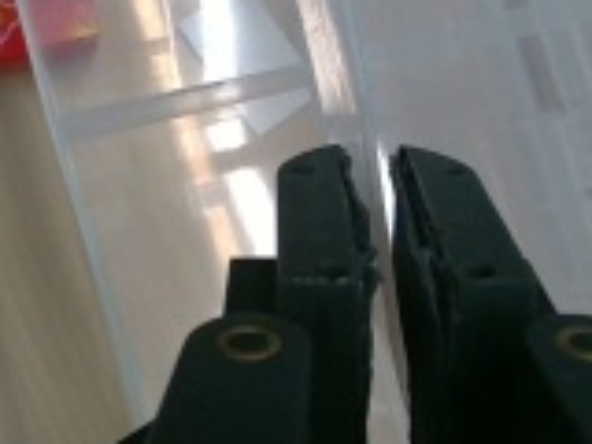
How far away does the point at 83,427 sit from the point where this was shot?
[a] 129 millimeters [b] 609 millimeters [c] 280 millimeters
[c]
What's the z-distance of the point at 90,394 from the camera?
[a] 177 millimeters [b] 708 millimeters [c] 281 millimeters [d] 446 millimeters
[c]
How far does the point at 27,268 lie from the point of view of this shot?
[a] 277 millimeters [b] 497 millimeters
[a]
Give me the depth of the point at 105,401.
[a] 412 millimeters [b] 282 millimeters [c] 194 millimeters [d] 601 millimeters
[b]
